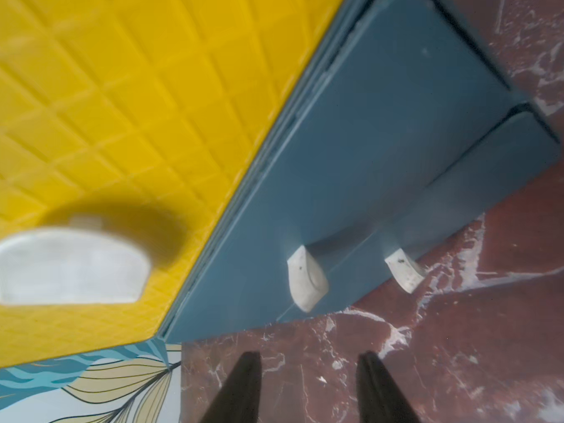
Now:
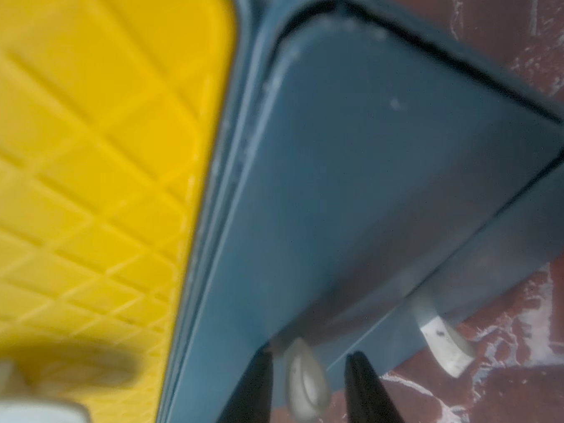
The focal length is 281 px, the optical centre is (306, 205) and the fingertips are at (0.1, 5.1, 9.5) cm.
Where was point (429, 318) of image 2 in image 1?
[393, 250]
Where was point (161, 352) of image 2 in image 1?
[204, 234]
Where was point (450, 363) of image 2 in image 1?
[407, 282]
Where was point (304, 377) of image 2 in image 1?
[310, 271]
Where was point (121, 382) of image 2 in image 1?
[164, 261]
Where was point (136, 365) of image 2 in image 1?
[181, 245]
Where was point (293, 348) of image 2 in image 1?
[299, 253]
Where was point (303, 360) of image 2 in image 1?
[307, 261]
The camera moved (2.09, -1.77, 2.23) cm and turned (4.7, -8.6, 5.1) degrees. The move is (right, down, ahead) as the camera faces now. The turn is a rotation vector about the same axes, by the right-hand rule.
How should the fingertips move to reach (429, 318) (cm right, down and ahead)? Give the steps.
In image 1: (393, 250)
Lens distortion: small
With the camera's turn undone = (393, 250) rotated by (-4.7, 8.6, -5.1) degrees = (449, 267)
Shift in y = 267 - 318 = -51 px
Pixels from centre = 267 - 205 = 62 px
Depth = (focal length · move down - pixels from centre · move ahead) / shift = (281 · (-1.77) - 62 · 2.23) / (-51) = (-497.37 - 138.26) / (-51) = -635.63 / (-51) = 12.5 cm
Right of the camera ≈ 5.5 cm
Down from the camera ≈ 4.7 cm
Offset = (right, down, depth) - fingertips = (5.5, 4.7, 12.5) - (0.1, 5.1, 9.5) = (5.4, -0.4, 3.0) cm
Between the fingers? no
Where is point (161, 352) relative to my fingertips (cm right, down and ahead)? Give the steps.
In image 1: (204, 234)
Lens distortion: small
With the camera's turn undone = (204, 234) rotated by (-4.7, 8.6, -5.1) degrees = (252, 263)
Shift in x = 252 - 161 = 91 px
Pixels from centre = 252 - 306 = -54 px
Depth = (focal length · move right - pixels from centre · move ahead) / shift = (281 · 2.09 - (-54) · 2.23) / 91 = (587.29 - (-120.42)) / 91 = 707.71 / 91 = 7.8 cm
Right of the camera ≈ -4.0 cm
Down from the camera ≈ 3.8 cm
Offset = (right, down, depth) - fingertips = (-4.0, 3.8, 7.8) - (0.1, 5.1, 9.5) = (-4.1, -1.3, -1.7) cm
Between the fingers? no
